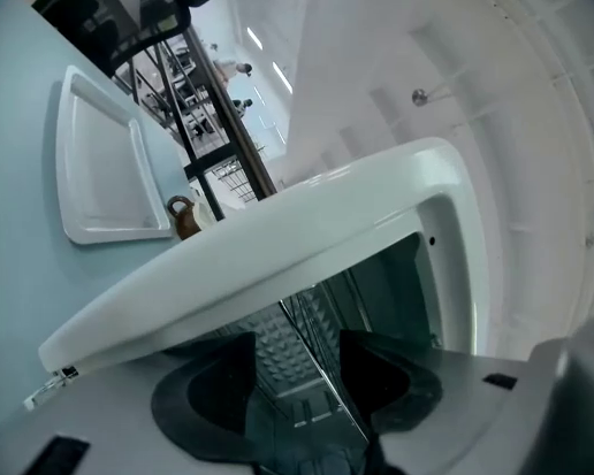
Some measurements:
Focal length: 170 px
Distance from camera to the point at (257, 320): does it exceed 600 mm? Return a boolean.
False
What's the depth of the point at (198, 213) in this frame? (Unit: millimetres)
Approx. 341 mm.
By how much does the camera's distance to the point at (210, 144) exceed its distance to the point at (220, 237)? (Unit: millimetres)
Approx. 3003 mm.
Find which of the point at (235, 117) and the point at (278, 334) lies farther from the camera.
The point at (235, 117).
I want to know how far the point at (210, 144) is from the point at (434, 337). (Unit: millimetres)
Approx. 3958 mm.
From this vantage point, how far off is the point at (434, 337)? (Unit: millimetres)
Approx. 75 mm.
Give an estimate of the distance between the point at (257, 320) and the point at (278, 334). (Unit: millimetres)
Approx. 48 mm.
